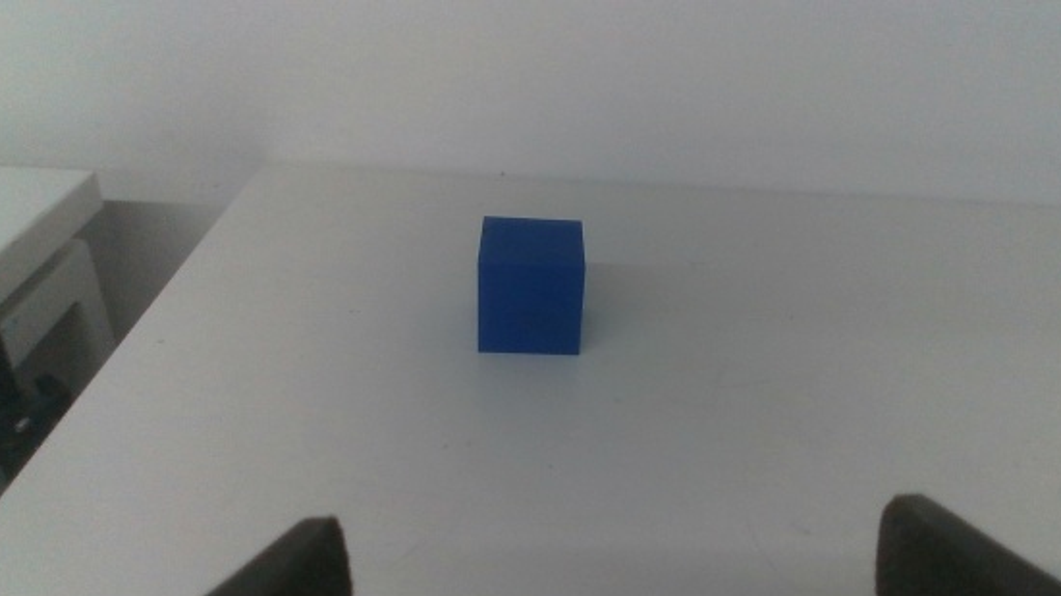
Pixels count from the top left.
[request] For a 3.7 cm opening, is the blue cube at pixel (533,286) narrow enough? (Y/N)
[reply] N
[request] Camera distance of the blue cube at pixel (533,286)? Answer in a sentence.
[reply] Seen from the camera, the blue cube at pixel (533,286) lies at a depth of 41.4 cm.
